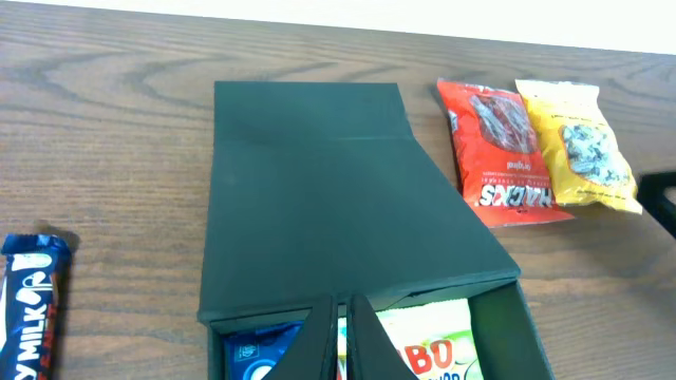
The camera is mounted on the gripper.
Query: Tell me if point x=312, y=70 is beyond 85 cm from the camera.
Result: nope
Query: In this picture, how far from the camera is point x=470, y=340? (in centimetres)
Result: 26.1
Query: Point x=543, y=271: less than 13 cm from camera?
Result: nope
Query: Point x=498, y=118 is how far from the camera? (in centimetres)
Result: 35.8
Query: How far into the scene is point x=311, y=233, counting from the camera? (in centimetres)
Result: 23.1
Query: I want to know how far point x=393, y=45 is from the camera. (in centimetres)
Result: 42.8
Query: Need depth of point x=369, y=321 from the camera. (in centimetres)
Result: 7.4
